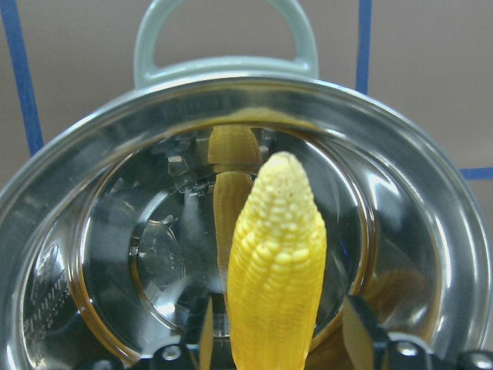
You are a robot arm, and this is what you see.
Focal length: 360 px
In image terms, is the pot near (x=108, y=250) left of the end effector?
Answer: Yes
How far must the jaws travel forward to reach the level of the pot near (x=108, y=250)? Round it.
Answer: About 7 centimetres
